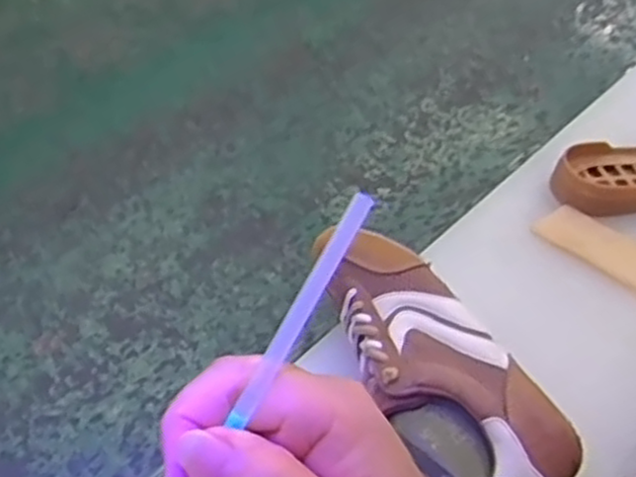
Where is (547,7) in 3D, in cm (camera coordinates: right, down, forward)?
(34.3, -34.4, 115.2)

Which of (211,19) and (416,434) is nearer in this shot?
(416,434)

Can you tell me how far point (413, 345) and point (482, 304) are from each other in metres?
0.201

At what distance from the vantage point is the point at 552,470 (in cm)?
46.6

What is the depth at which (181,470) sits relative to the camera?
0.217 meters

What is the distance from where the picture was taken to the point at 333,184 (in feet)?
2.699

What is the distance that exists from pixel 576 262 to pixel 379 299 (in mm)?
235

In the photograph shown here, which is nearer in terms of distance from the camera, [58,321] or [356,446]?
[356,446]

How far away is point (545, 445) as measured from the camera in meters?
0.469

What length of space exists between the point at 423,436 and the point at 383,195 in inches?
15.25

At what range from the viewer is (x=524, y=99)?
0.958m

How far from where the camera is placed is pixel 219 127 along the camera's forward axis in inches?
34.29

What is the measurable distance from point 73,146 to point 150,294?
0.751 ft

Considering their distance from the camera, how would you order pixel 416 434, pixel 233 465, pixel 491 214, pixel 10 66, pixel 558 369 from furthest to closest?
pixel 10 66
pixel 491 214
pixel 558 369
pixel 416 434
pixel 233 465

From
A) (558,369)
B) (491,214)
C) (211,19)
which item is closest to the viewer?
(558,369)

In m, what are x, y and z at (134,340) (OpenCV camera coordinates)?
(-0.163, 0.091, 0.643)

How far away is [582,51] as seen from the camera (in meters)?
1.060

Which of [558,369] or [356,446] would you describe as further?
[558,369]

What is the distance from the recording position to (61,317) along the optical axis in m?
0.659

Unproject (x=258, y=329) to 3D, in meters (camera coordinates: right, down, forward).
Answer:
(-0.054, 0.082, 0.656)

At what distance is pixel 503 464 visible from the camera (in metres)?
0.463

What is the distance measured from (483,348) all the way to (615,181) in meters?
0.330

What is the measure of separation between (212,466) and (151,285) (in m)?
0.493
